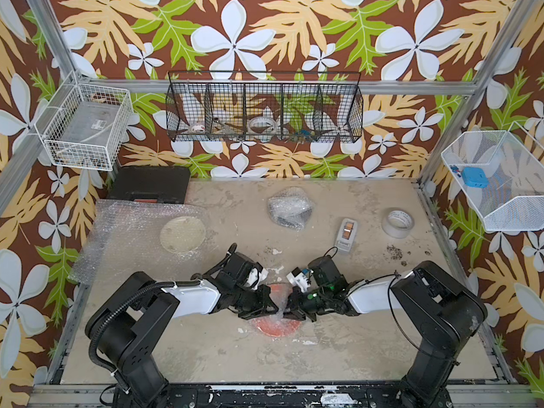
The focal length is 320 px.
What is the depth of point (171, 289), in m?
0.54
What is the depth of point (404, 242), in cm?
105.8
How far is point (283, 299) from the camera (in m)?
0.86
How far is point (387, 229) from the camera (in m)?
1.06
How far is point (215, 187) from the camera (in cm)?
121.2
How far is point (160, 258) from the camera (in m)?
0.99
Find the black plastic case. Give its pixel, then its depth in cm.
(158, 184), 121.0 cm
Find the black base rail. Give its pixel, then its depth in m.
(252, 403), 0.765 m
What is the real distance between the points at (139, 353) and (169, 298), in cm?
8.7
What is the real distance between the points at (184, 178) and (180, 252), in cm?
32.2
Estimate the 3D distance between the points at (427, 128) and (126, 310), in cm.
107.5
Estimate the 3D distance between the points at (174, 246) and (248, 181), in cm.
39.5
